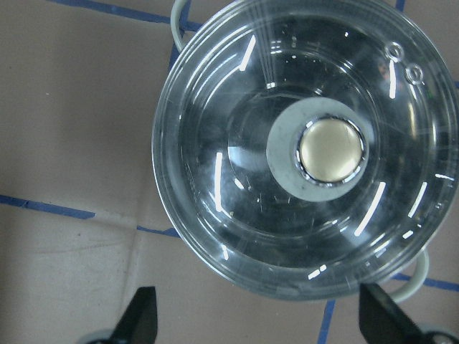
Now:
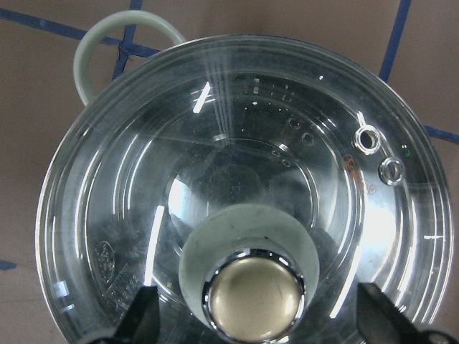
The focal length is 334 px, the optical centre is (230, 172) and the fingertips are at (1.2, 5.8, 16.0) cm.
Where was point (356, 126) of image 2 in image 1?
[382, 47]
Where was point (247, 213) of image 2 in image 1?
[312, 104]
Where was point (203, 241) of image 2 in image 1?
[284, 126]
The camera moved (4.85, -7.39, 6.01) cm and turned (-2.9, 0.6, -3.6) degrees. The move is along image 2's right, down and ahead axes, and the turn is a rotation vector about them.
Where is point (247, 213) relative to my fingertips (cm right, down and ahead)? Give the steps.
Match in image 1: (312, 104)
Lens distortion: small
With the camera's turn undone = (312, 104) rotated by (2.9, -0.6, 3.6) degrees = (314, 92)
Disparity in y = 92 - 213 = -121 px
Pixels from centre = 92 - 172 = -80 px
Depth = (focal length * move down - pixels from centre * move ahead) / disparity = (334 * (-7.39) - (-80) * 6.01) / (-121) = (-2468.26 - (-480.8)) / (-121) = -1987.46 / (-121) = 16.4 cm
Right of the camera = (x - centre x) * depth / focal length = (247 - 230) * 16.4 / 334 = 0.8 cm
Down from the camera = (y - centre y) * depth / focal length = (213 - 172) * 16.4 / 334 = 2.0 cm
From the fingertips = (right, down, depth) - fingertips = (0.8, 2.0, 16.4) - (1.2, 5.8, 16.0) = (-0.4, -3.8, 0.4) cm
If I closed now, would that point be between the fingertips? no
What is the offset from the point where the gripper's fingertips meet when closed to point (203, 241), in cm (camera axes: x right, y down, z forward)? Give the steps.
Match in image 1: (284, 126)
Lens distortion: small
With the camera's turn undone = (284, 126) rotated by (2.9, -0.6, 3.6) degrees = (284, 112)
Disparity in y = 112 - 241 = -129 px
Pixels from centre = 112 - 172 = -60 px
Depth = (focal length * move down - pixels from centre * move ahead) / disparity = (334 * (-7.39) - (-60) * 6.01) / (-129) = (-2468.26 - (-360.6)) / (-129) = -2107.66 / (-129) = 16.3 cm
Right of the camera = (x - centre x) * depth / focal length = (203 - 230) * 16.3 / 334 = -1.3 cm
Down from the camera = (y - centre y) * depth / focal length = (241 - 172) * 16.3 / 334 = 3.4 cm
From the fingertips = (right, down, depth) - fingertips = (-1.3, 3.4, 16.3) - (1.2, 5.8, 16.0) = (-2.5, -2.4, 0.3) cm
If I closed now, would that point be between the fingertips? no
